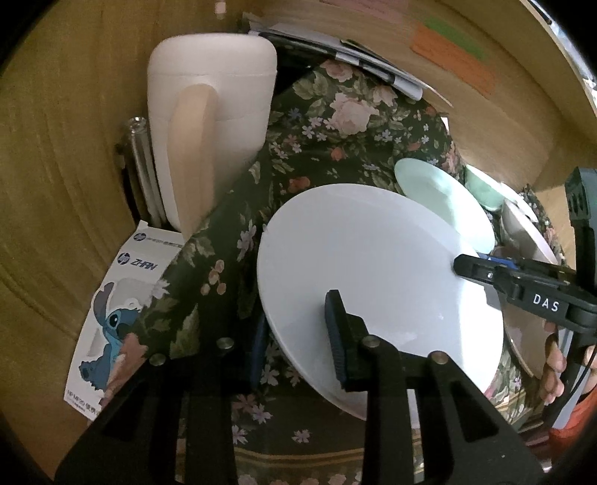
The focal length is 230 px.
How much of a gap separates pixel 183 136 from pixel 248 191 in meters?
0.054

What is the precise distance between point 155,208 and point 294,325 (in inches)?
5.19

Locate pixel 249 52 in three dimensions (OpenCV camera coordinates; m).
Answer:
(-0.025, -0.095, 0.085)

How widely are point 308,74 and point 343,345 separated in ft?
0.844

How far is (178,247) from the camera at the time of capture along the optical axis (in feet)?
0.461

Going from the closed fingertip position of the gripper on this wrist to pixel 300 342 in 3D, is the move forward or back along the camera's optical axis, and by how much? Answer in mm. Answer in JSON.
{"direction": "back", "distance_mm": 31}

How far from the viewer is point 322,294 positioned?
13.1 centimetres

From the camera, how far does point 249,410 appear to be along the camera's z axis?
102 millimetres

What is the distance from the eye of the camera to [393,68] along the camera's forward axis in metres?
0.184

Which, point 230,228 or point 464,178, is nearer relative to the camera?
point 230,228

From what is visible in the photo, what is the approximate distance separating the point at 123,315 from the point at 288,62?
30.2cm

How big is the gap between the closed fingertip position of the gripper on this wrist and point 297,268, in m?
0.019

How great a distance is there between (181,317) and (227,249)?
0.040m

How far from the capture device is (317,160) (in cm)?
25.9

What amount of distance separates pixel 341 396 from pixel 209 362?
0.056 metres

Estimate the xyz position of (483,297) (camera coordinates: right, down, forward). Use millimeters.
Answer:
(158, 49, 144)

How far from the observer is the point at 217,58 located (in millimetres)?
78

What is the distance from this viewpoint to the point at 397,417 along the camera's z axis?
0.042 m

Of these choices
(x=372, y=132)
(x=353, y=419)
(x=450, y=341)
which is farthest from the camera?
(x=372, y=132)

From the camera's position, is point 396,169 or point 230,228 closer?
point 230,228

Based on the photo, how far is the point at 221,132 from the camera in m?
0.107

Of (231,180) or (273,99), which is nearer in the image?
(231,180)

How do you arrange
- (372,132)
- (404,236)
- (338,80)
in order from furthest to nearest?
(372,132) → (338,80) → (404,236)

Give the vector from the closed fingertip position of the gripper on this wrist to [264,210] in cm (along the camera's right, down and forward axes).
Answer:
(-2.2, -5.4, 2.1)

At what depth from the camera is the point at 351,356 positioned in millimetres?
72

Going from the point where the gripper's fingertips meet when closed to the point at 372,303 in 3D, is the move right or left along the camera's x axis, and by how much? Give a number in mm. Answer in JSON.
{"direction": "right", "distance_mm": 50}

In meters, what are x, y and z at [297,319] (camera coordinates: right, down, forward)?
(0.000, 0.039, 0.109)
